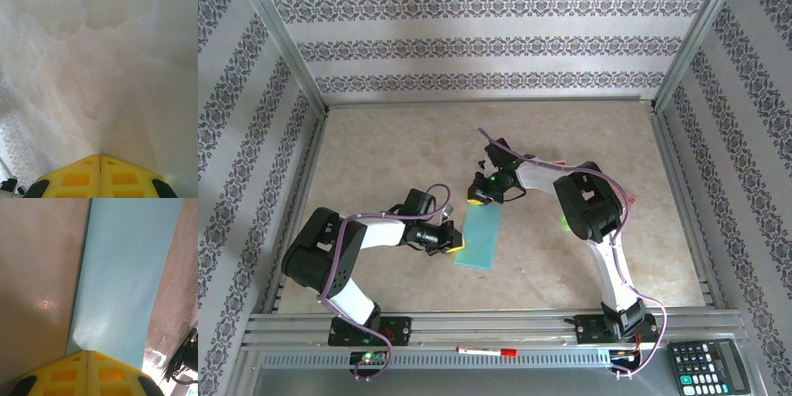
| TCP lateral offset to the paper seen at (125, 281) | Right by 2.3 cm |
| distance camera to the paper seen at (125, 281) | 9.9 cm |
